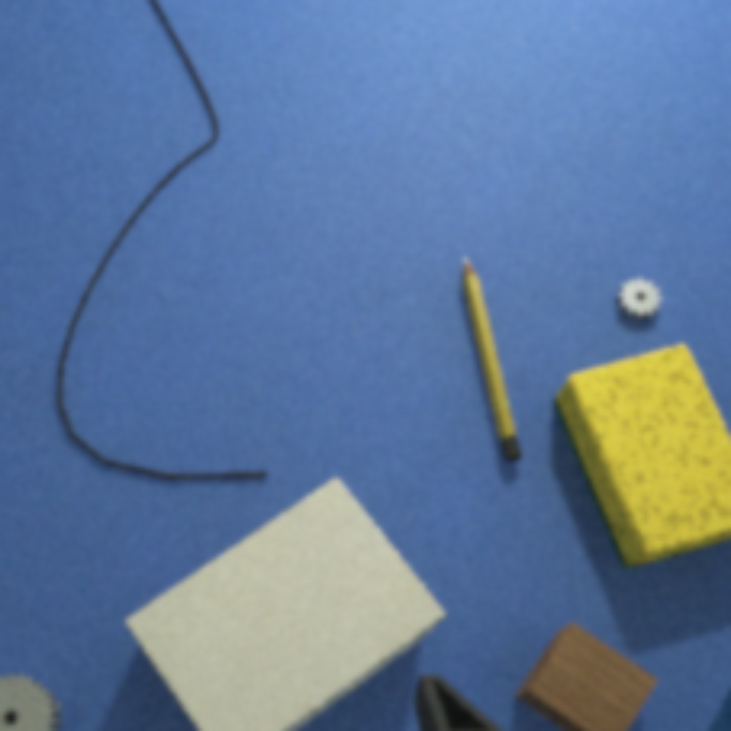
I'm trying to figure out if the pencil at (491, 365) or point (407, 693) is closer to the camera. Which?
Point (407, 693)
How far off is the gear at (4, 716) from whoever took this picture?
39.4 centimetres
Which is nearer to us in this shot, the box at (284, 626) or point (607, 46)?
The box at (284, 626)
Depth reading at the block at (587, 687)?
44.2 centimetres
For this image, is the camera closer to point (214, 252) or not, when compared with point (104, 452)? Write 1 for yes and 0 for no.
0
what is distance between the box at (284, 626) and the sponge at (658, 458)
23.3 centimetres
How much distance separates the camera from the sponge at (658, 458)?
50.4 centimetres
What is the distance between the camera and point (17, 381)?
51.1 centimetres
